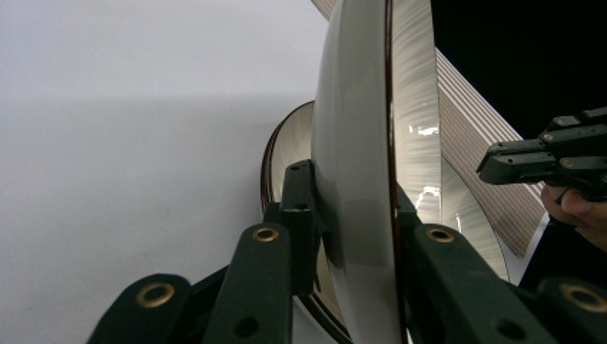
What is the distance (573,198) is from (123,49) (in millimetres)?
322

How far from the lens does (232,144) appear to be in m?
0.207

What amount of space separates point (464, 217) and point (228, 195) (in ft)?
0.585

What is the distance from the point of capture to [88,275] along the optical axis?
0.127 meters

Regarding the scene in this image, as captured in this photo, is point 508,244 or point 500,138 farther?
point 500,138

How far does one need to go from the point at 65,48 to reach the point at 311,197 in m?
0.190

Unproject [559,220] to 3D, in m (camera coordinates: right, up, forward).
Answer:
(0.210, -0.039, 0.253)

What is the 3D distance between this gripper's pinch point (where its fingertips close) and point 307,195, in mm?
25

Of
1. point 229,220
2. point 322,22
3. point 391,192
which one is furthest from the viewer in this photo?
point 322,22

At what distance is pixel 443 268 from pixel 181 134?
17.1 centimetres

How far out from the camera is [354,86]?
0.074 meters

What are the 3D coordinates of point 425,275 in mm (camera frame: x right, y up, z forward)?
(25, -21, 64)

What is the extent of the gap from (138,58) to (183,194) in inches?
4.19

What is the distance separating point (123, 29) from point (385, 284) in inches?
9.42

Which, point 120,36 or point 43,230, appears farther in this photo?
point 120,36

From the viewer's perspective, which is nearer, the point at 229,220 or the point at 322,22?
the point at 229,220

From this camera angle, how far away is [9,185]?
0.131 meters

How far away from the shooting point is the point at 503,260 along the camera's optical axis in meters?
0.226

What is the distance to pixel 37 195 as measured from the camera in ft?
0.440

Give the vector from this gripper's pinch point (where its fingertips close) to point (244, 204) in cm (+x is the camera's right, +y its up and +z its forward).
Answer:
(-4.5, -1.1, 7.1)

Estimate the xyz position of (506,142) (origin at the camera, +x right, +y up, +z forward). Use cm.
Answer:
(13.9, 2.0, 21.2)

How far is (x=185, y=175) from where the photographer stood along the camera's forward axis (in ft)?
0.578

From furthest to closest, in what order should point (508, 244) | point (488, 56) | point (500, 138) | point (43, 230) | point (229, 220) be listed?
1. point (488, 56)
2. point (500, 138)
3. point (508, 244)
4. point (229, 220)
5. point (43, 230)

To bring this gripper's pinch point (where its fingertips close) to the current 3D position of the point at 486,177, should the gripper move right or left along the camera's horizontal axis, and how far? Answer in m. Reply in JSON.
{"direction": "right", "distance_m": 0.115}

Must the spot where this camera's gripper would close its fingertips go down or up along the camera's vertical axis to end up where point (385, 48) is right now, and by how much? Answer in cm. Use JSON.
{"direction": "up", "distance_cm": 3.6}

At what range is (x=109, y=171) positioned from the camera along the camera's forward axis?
0.511 feet

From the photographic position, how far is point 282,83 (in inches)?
10.76
